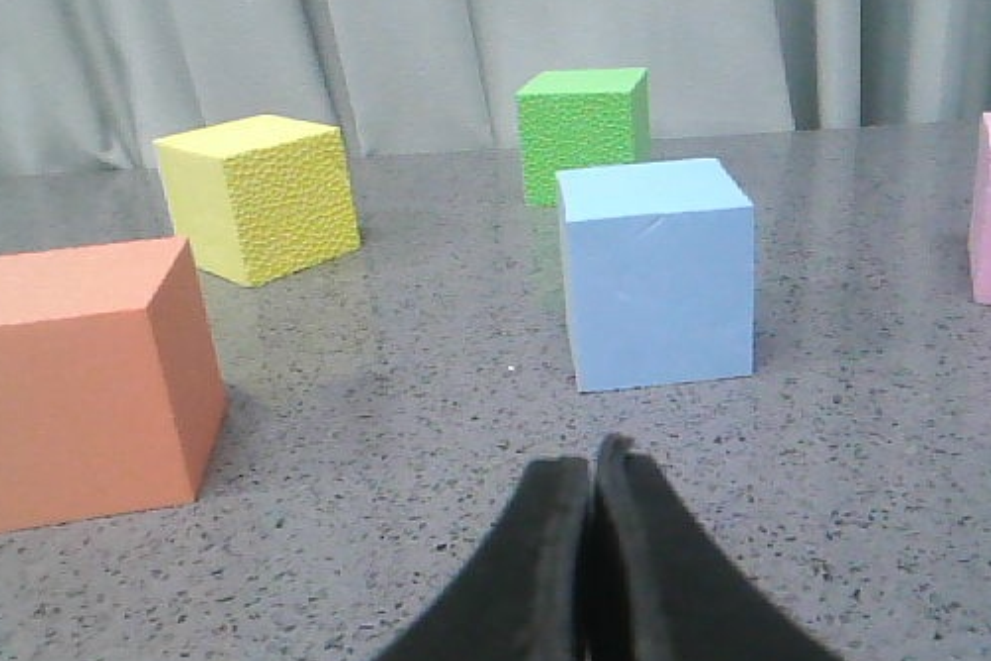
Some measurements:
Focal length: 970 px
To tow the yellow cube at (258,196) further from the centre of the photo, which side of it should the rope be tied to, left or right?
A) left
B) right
A) left
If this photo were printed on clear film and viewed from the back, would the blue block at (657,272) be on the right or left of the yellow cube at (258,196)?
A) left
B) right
A) left
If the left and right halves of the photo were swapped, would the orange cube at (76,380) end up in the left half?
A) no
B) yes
A) no
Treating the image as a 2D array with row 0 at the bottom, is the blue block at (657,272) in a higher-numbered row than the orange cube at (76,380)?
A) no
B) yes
B) yes
